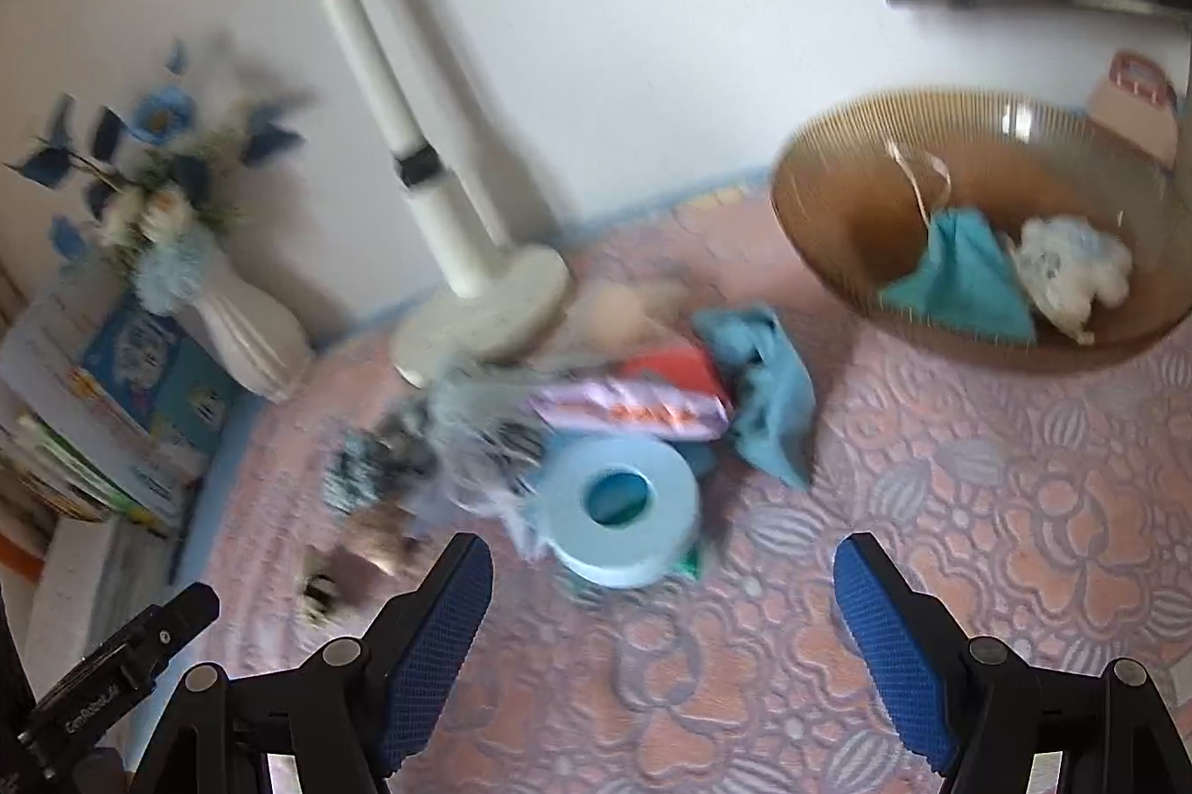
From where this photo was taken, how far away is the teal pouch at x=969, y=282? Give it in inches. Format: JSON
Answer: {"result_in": 10.2}
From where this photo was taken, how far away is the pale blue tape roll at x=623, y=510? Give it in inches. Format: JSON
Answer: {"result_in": 8.8}
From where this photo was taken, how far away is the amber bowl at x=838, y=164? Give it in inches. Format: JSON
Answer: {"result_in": 12.9}
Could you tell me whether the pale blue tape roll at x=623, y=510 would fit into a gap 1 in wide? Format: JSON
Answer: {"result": false}
